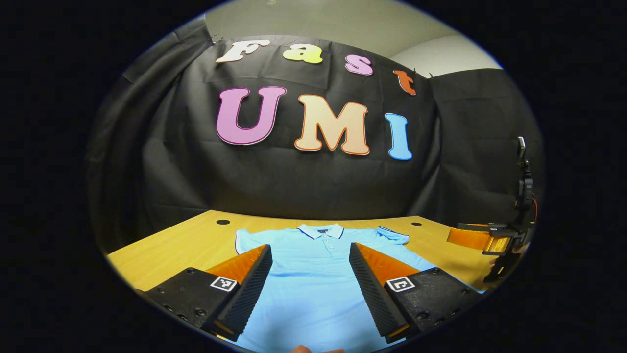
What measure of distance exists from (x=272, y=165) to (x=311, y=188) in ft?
0.621

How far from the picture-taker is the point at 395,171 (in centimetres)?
68.6

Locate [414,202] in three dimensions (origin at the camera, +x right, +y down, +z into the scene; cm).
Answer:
(56.4, 13.5, 73.8)

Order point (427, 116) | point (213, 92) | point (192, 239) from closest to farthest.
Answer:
point (192, 239), point (213, 92), point (427, 116)

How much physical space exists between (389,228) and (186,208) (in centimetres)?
92.7

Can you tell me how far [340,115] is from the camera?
63.5 cm

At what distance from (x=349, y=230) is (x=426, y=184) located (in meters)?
0.585

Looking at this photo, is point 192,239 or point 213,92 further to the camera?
point 213,92

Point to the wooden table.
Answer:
[185,245]

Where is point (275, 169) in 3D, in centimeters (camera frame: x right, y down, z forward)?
(-15.6, -5.3, 61.8)

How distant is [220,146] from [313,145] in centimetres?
41.2

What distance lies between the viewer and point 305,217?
65.0 centimetres

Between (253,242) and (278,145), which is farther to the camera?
(278,145)

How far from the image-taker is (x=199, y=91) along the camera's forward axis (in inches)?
20.99

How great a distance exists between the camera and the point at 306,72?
605 millimetres

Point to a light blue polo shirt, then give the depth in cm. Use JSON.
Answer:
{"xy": [313, 284], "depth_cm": 22.2}

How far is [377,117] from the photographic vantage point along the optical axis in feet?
2.192

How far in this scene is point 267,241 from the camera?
40.6 centimetres

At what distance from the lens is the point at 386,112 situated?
2.205 ft
